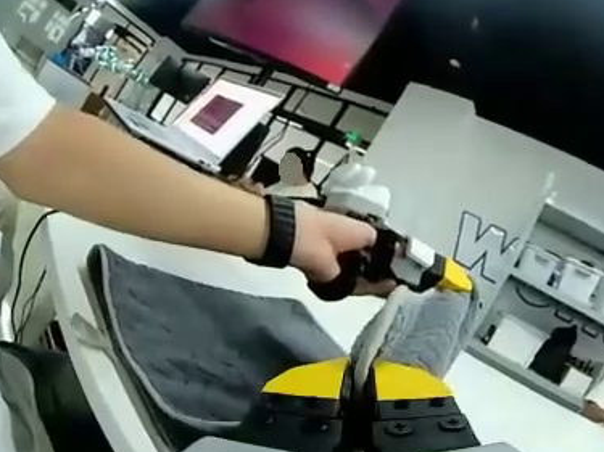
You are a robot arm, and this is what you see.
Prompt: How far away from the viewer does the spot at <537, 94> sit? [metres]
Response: 2.20 metres

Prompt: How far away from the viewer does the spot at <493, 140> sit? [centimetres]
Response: 273 centimetres

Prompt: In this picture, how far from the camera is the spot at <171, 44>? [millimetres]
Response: 4987 millimetres

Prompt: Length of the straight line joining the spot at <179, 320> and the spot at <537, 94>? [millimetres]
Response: 3061 millimetres

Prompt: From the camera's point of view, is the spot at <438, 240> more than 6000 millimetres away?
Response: no

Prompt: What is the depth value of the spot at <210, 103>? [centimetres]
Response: 93 centimetres

